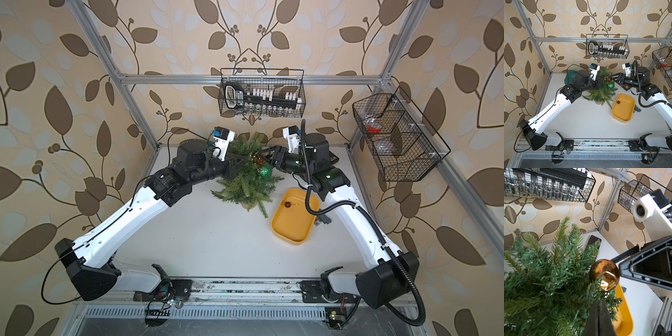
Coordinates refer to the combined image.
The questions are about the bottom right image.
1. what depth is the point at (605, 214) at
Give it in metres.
0.765 metres
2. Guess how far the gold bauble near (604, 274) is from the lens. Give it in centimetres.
11.7 centimetres
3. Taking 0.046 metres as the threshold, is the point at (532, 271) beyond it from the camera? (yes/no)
yes
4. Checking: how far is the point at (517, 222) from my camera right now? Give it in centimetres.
46.0 centimetres
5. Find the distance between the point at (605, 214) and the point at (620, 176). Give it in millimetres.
260 millimetres
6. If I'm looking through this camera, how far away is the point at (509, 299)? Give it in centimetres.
12.0 centimetres
